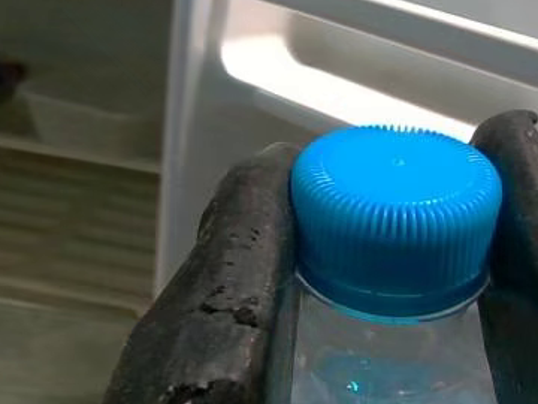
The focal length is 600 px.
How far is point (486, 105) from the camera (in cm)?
23.1
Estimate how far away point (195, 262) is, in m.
0.068
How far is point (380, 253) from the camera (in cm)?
7.2
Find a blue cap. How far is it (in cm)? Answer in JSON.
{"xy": [393, 210], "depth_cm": 7.2}
